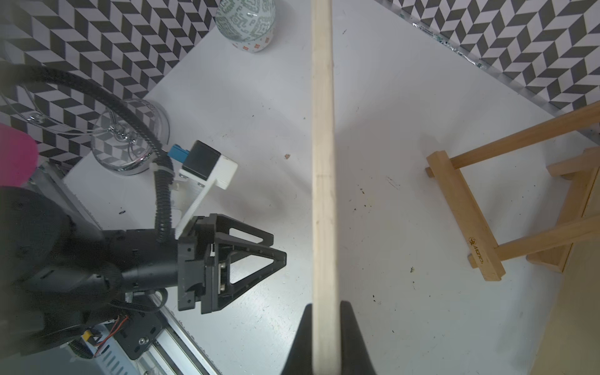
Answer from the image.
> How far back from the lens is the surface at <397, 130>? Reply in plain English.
It's about 40.6 centimeters away.
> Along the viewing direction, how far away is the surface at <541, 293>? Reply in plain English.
33.7 centimeters from the camera.
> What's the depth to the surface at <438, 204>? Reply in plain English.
Approximately 37.2 centimeters.
